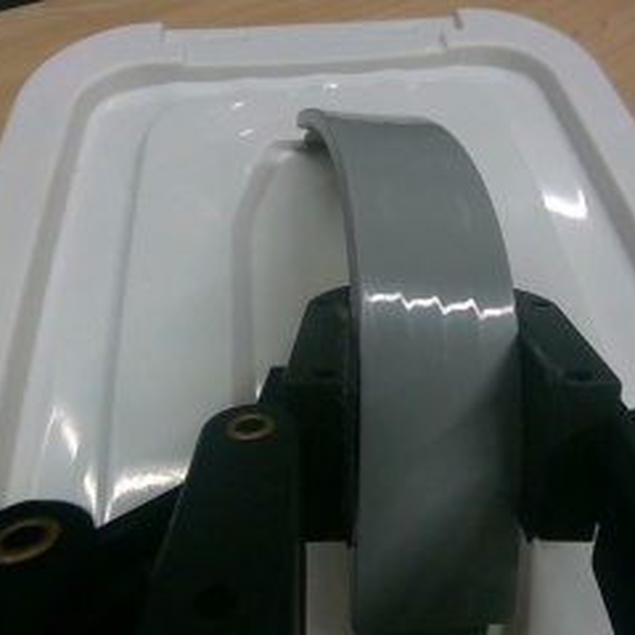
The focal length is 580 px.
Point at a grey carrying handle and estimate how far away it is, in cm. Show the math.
Location: (437, 535)
Edges: (358, 372), (516, 355)
Size in the image = √((516 - 358)² + (372 - 355)²) = 159 px
Real size ≈ 2.3 cm
Depth = focal length × real size / size in the image = 580 × 2.3 / 159 = 8.4 cm
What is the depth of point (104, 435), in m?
0.124
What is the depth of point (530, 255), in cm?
16.9
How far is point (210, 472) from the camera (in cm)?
6.2
